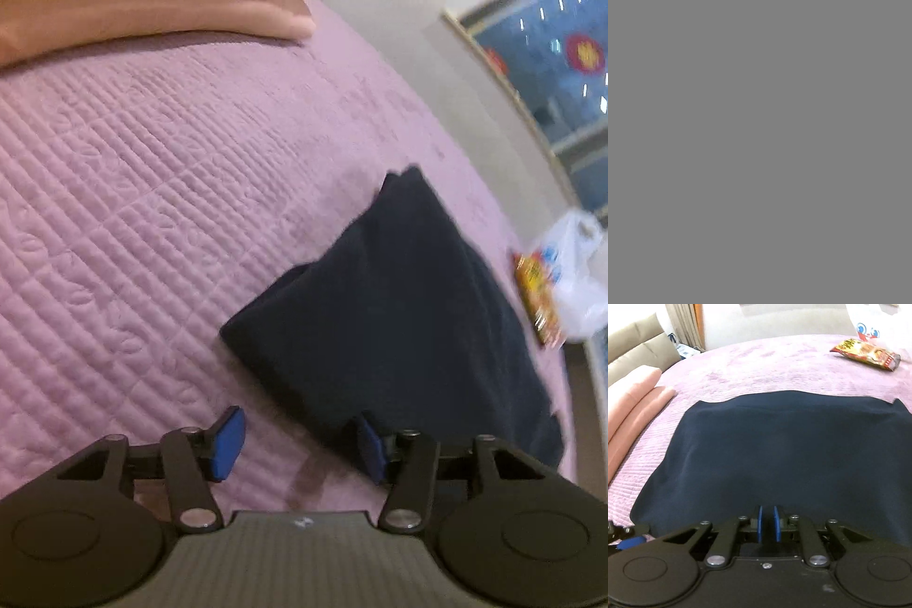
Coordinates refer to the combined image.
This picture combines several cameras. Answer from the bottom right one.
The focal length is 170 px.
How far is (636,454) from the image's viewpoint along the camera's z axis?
430 mm

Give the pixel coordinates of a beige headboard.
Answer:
(614, 351)

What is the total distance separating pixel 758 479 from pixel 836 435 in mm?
110

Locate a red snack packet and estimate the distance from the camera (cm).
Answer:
(866, 354), 44.7 cm

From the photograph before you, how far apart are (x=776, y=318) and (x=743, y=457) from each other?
1.802 m

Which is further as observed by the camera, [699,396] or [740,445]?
[699,396]

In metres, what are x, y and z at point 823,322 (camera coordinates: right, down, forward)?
(0.603, -1.339, 1.250)

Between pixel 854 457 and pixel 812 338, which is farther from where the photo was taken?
pixel 812 338

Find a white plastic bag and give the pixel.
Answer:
(882, 325)

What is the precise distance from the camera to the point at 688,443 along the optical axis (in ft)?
0.913

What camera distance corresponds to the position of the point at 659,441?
0.432 m

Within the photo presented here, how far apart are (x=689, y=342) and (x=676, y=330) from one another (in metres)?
0.231

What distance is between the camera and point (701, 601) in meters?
0.035

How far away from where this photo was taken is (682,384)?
0.719 m

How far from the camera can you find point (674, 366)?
45.77 inches

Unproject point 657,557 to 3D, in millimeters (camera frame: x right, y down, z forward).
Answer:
(-40, 38, 50)

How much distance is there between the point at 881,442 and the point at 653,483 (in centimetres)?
33.9

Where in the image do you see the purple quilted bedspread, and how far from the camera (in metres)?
[766,364], 0.611 metres

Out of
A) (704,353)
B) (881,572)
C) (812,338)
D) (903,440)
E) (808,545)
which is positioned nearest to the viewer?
(881,572)

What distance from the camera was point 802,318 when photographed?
1285mm

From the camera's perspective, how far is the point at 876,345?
539 mm

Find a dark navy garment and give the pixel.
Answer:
[794, 449]
